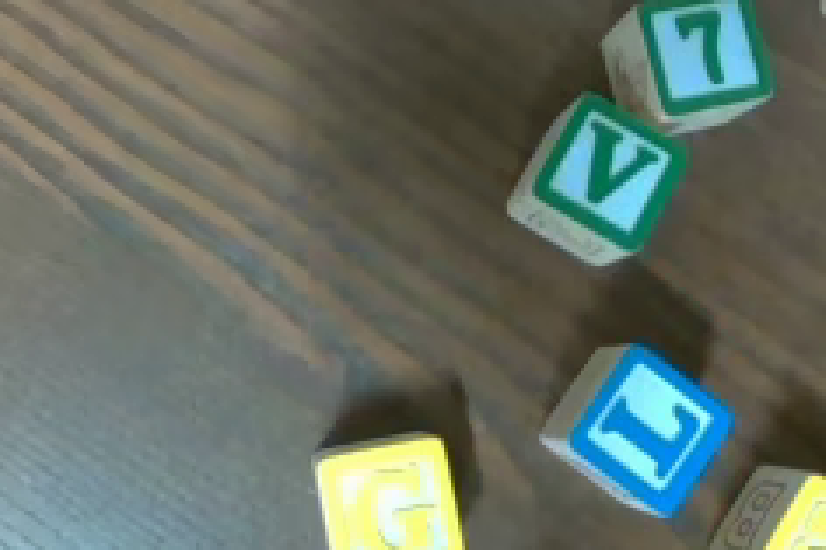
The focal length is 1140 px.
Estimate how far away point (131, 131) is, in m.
0.303
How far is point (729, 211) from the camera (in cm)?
30.6
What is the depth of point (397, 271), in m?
0.300
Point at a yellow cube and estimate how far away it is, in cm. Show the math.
Pixel: (383, 478)
Edge pixels: (327, 522), (454, 497)
Size in the image = √((454 - 327)² + (522 - 497)²) = 129 px
True size ≈ 3.0 cm
Distance from the camera = focal length · true size / size in the image = 1140 · 3.0 / 129 = 26.5 cm
